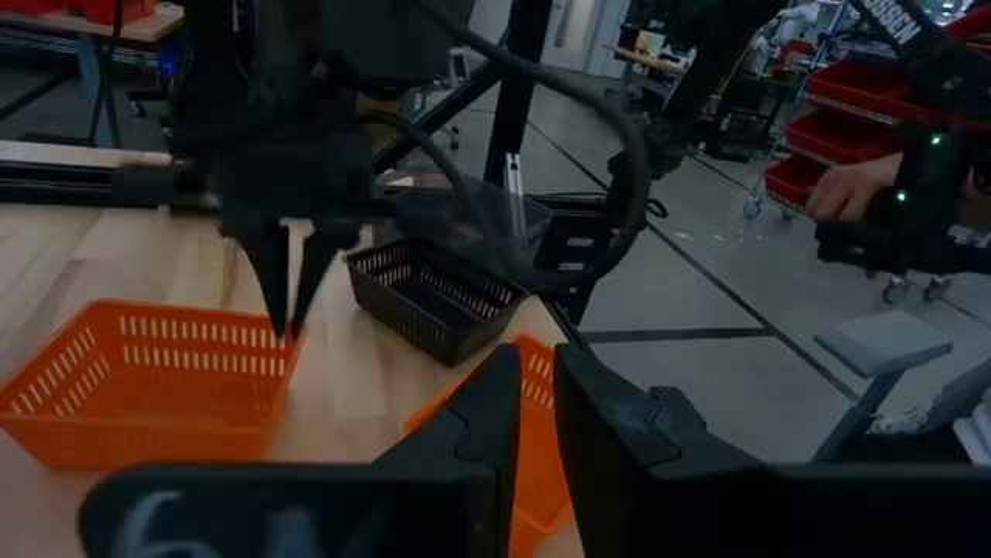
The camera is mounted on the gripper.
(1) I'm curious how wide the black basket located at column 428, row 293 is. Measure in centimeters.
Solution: 16.8 centimeters
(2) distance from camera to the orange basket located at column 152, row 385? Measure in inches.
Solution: 15.0 inches
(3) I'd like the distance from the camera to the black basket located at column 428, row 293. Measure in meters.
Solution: 0.564 meters
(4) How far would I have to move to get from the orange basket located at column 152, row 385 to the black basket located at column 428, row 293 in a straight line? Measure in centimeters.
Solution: 27.0 centimeters
